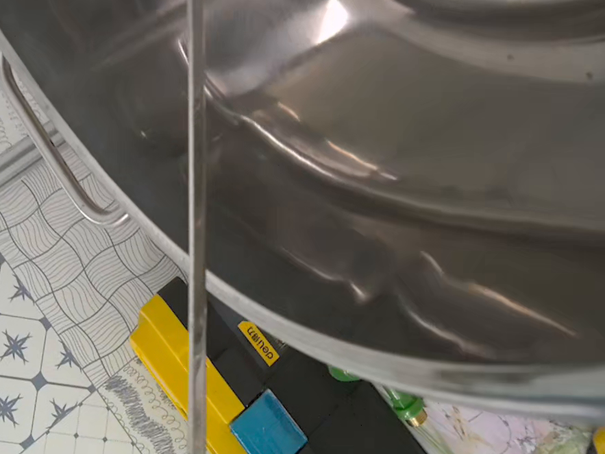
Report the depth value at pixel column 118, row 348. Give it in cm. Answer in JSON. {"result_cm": 62.6}
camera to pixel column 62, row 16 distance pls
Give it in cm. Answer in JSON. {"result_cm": 18.2}
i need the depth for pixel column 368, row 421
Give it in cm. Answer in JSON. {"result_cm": 51.4}
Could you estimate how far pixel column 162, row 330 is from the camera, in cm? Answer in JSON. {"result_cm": 45.3}
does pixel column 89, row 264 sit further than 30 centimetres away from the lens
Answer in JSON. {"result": true}
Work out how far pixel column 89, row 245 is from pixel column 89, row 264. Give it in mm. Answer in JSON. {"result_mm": 29}
